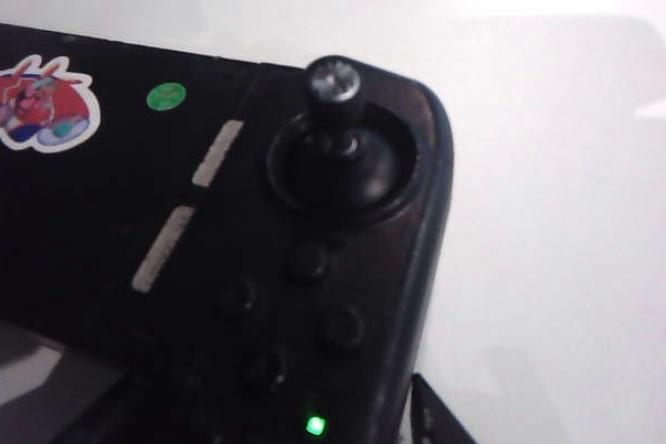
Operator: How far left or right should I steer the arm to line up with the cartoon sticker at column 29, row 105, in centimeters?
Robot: 6.5 cm to the left
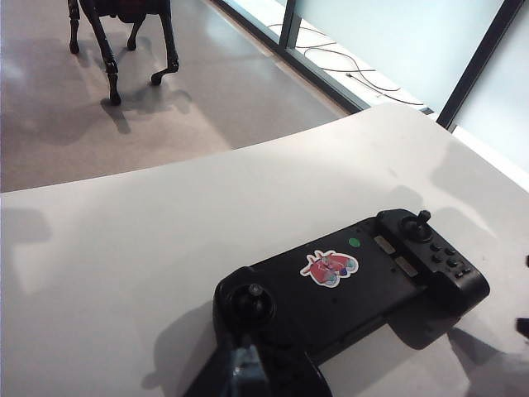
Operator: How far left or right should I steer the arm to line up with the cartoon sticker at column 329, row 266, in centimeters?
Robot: 5.5 cm to the right
